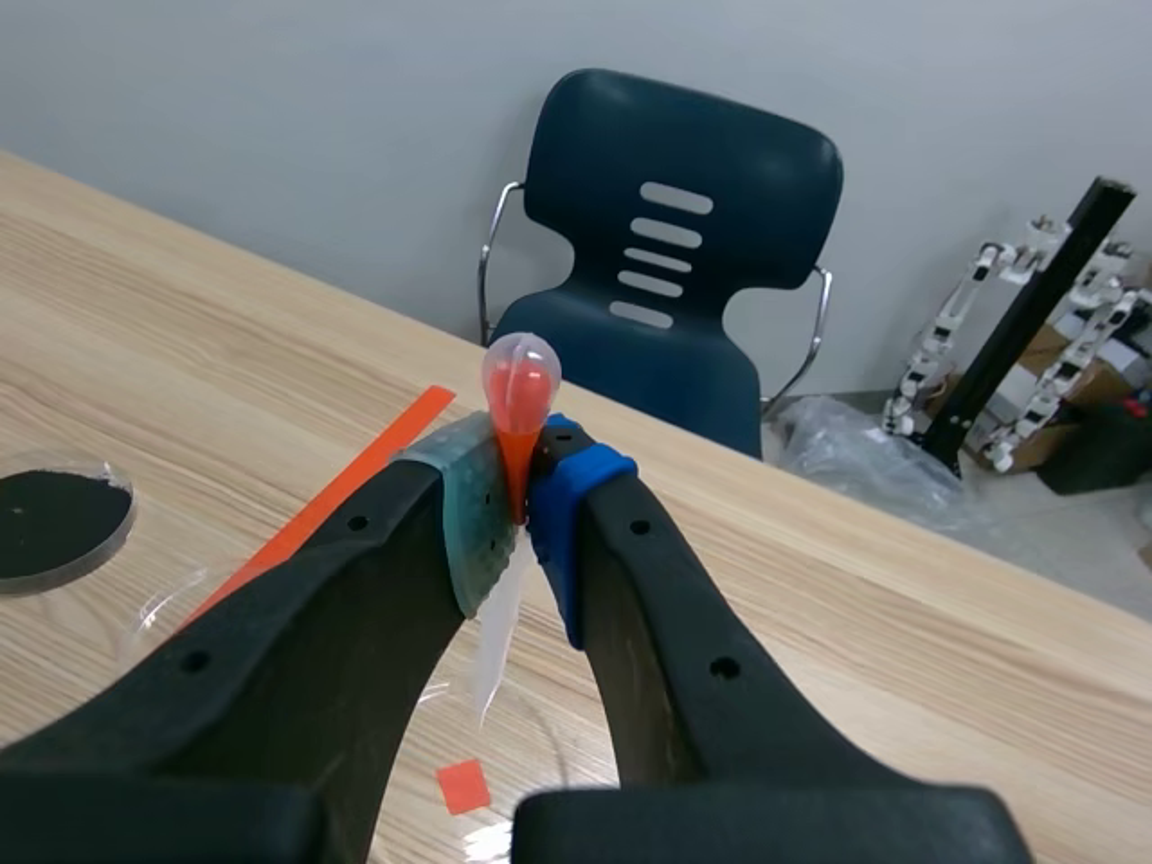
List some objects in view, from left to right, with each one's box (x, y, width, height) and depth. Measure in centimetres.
- petri dish with black powder: [0, 454, 135, 142]; 35.8 cm
- clear petri dish: [117, 560, 126, 113]; 33.7 cm
- orange strip: [182, 387, 272, 239]; 49.3 cm
- clear petri dish: [369, 668, 203, 196]; 32.6 cm
- orange square: [437, 760, 54, 55]; 30.9 cm
- dark blue chair: [479, 70, 363, 387]; 104.1 cm
- clear plastic bag: [778, 396, 259, 173]; 158.2 cm
- cardboard box: [1017, 349, 45, 27]; 161.0 cm
- cardboard box: [1024, 324, 51, 31]; 157.6 cm
- cardboard box: [1066, 356, 68, 53]; 168.6 cm

